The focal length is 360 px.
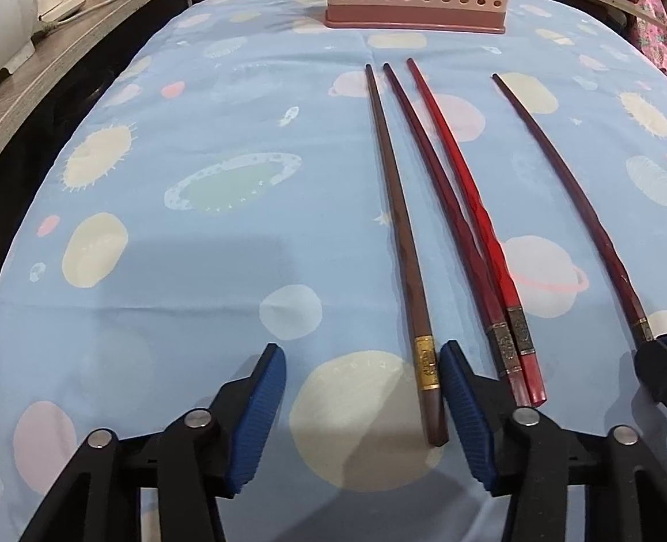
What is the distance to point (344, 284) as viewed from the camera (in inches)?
5.62

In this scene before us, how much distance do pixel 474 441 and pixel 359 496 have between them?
48 mm

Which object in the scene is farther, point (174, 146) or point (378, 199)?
point (174, 146)

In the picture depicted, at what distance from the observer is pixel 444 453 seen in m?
0.11

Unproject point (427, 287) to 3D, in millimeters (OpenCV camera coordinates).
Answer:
(37, 7, 139)

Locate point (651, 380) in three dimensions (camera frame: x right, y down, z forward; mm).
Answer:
(132, 49, 98)

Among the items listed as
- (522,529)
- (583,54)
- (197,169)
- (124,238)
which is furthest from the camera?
(583,54)

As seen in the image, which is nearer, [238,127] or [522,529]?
[522,529]

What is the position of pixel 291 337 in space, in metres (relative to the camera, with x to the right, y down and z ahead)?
(-0.016, 0.025, 0.133)

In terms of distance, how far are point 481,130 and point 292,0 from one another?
0.32 m

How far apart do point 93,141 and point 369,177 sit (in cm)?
21.6

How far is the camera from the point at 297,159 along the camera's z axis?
0.18m

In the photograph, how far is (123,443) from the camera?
73mm

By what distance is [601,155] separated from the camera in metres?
0.17

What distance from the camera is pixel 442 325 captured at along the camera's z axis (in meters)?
0.13

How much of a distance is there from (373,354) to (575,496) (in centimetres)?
9.9

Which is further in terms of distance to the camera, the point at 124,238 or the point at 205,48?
the point at 205,48

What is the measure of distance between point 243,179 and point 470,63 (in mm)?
200

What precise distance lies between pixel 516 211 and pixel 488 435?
0.398ft

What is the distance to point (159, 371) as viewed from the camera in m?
0.13

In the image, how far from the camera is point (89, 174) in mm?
195

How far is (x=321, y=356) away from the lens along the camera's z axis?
0.13m

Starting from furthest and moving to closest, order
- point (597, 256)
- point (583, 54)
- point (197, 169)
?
point (583, 54)
point (197, 169)
point (597, 256)
